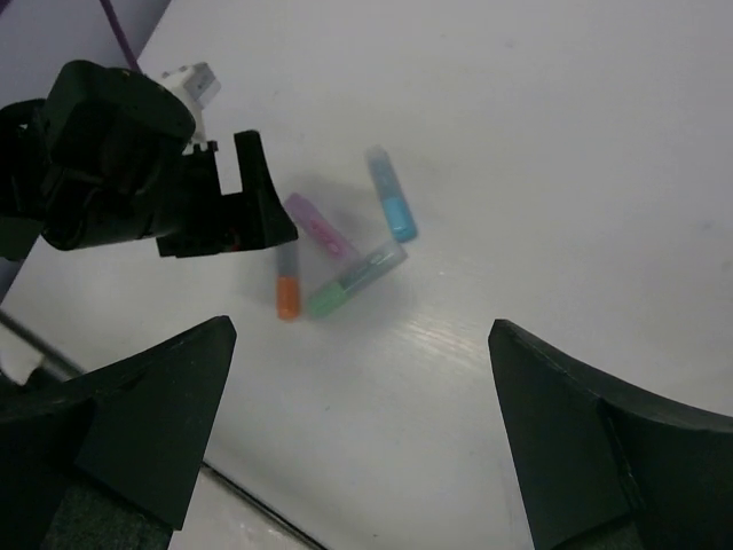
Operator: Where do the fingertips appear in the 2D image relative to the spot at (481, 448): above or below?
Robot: In the 2D image, the fingertips are above the spot at (481, 448).
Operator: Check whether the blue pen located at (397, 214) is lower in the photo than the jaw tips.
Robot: No.
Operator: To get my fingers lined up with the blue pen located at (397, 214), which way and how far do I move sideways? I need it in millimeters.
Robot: It's 26 millimeters right.
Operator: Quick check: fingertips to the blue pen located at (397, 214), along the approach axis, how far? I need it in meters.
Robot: Still 0.268 meters.
